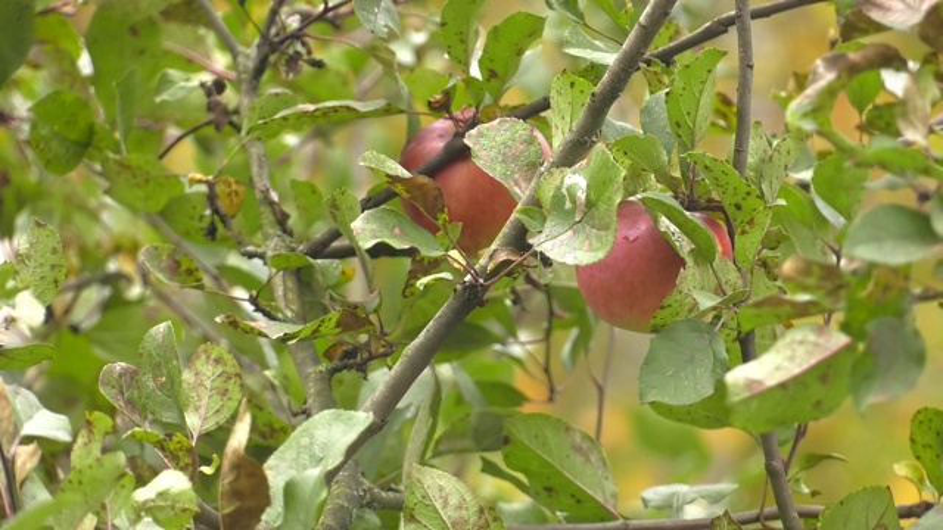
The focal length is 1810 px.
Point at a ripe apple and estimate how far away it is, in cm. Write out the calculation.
Pixel: (637, 270)
Edge pixels: (594, 311), (702, 214)
Span in pixels = sqrt((702 - 594)**2 + (311 - 214)**2) = 145 px
Actual span ~ 6.8 cm
Distance from the camera = focal length * actual span / span in pixels = 1810 * 6.8 / 145 = 84.9 cm
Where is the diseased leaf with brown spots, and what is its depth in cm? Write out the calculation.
Pixel: (209, 389)
Edge pixels: (195, 439), (218, 345)
Span in pixels = sqrt((218 - 195)**2 + (439 - 345)**2) = 97 px
Actual span ~ 4.2 cm
Distance from the camera = focal length * actual span / span in pixels = 1810 * 4.2 / 97 = 78.4 cm
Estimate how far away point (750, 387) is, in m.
0.65
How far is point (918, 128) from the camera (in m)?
0.65
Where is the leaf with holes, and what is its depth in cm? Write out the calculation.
Pixel: (560, 465)
Edge pixels: (507, 417), (616, 516)
Span in pixels = sqrt((616 - 507)**2 + (516 - 417)**2) = 147 px
Actual span ~ 7.3 cm
Distance from the camera = focal length * actual span / span in pixels = 1810 * 7.3 / 147 = 89.9 cm
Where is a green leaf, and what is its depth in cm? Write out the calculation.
Pixel: (318, 117)
Edge pixels: (245, 128), (400, 108)
Span in pixels = sqrt((400 - 245)**2 + (128 - 108)**2) = 156 px
Actual span ~ 7.7 cm
Distance from the camera = focal length * actual span / span in pixels = 1810 * 7.7 / 156 = 89.3 cm
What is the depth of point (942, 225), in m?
0.64
